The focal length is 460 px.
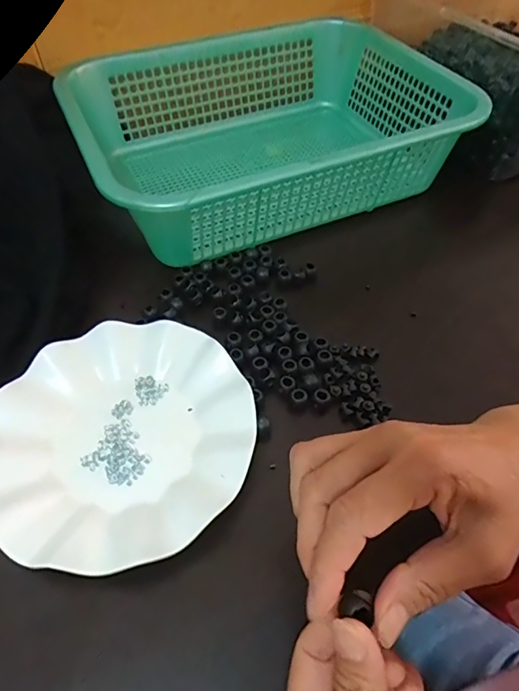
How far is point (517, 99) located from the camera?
0.458 meters

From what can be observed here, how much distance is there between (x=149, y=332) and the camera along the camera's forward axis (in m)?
0.376

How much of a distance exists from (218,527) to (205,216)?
24.8cm

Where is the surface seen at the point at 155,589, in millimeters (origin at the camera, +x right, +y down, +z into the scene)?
(-64, 150, 284)

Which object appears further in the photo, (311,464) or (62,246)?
(62,246)

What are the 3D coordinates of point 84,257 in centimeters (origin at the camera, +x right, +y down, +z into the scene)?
(-15.9, -8.0, 42.0)

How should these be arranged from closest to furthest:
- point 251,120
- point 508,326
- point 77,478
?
1. point 77,478
2. point 508,326
3. point 251,120

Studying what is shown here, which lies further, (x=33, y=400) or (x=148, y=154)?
(x=148, y=154)

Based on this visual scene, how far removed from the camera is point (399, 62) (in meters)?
0.529

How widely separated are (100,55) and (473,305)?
1.537 ft

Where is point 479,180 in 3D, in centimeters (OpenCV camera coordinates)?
(25.7, -19.4, 54.0)

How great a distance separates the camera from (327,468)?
0.732 feet

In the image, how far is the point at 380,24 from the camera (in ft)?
1.924

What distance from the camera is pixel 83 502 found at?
1.003 ft

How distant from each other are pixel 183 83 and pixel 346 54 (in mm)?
214

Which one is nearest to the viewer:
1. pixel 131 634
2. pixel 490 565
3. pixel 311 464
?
pixel 490 565

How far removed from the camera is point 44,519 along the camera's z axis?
0.964ft

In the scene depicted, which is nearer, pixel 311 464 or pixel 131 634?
pixel 311 464

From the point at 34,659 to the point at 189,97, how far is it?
57.4 cm

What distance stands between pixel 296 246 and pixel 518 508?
1.030ft

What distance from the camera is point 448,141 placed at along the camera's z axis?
1.436 ft

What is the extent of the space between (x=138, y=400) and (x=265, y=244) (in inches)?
7.89

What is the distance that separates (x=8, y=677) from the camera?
10.08 inches
